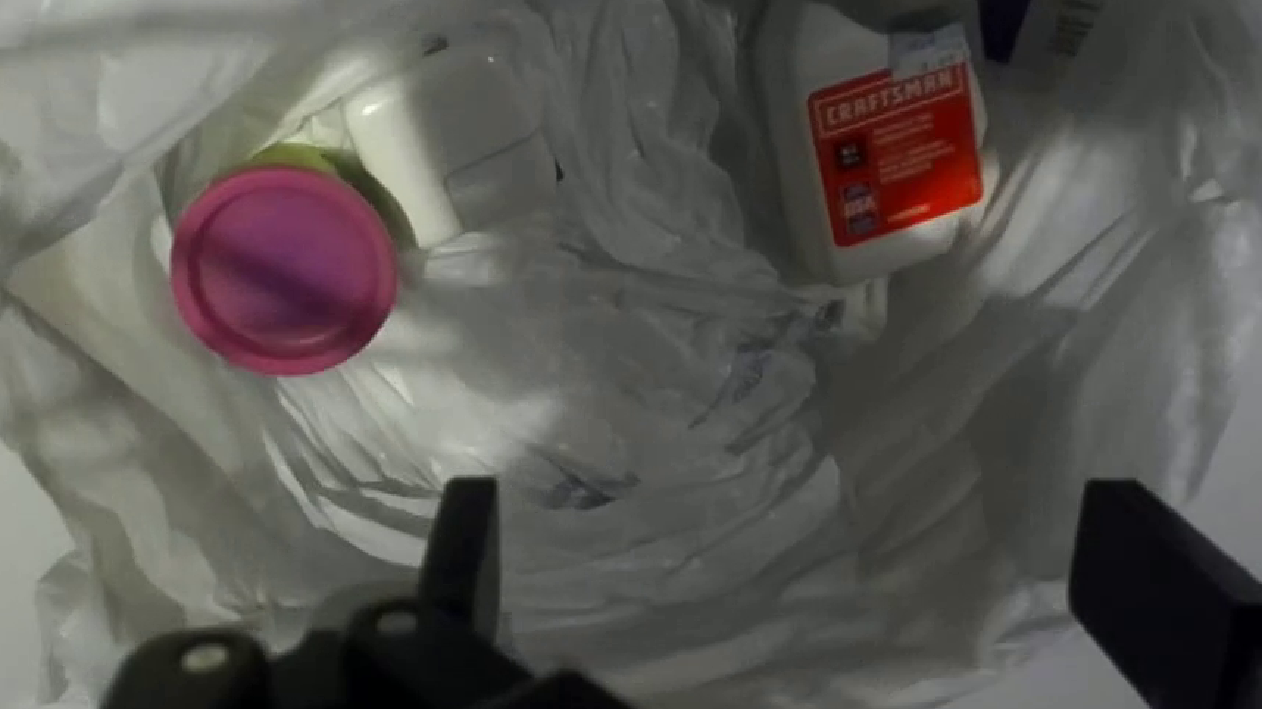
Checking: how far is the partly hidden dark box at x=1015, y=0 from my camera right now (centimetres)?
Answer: 28.5 centimetres
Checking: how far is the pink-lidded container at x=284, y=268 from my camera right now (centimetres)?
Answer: 25.0 centimetres
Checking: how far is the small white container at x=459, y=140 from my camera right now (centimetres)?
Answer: 27.1 centimetres
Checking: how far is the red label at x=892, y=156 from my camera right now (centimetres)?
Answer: 29.0 centimetres
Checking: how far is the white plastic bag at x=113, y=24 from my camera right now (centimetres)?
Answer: 21.3 centimetres
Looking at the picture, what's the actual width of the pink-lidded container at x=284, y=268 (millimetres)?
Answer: 51 millimetres
